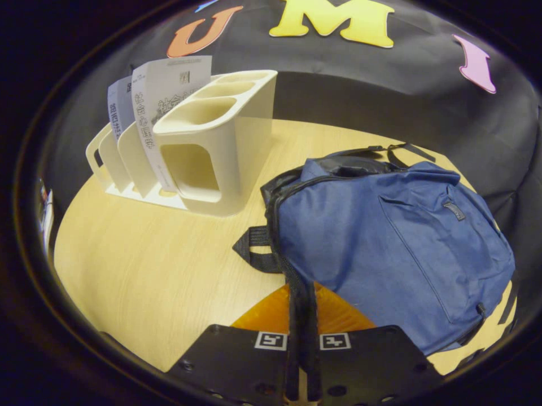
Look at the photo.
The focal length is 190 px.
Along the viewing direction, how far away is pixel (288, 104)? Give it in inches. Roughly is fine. Around 21 in
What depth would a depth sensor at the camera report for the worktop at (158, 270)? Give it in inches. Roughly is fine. Around 9 in
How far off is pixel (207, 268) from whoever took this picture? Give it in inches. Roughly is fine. Around 9 in
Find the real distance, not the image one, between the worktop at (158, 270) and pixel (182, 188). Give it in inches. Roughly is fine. Around 6 in
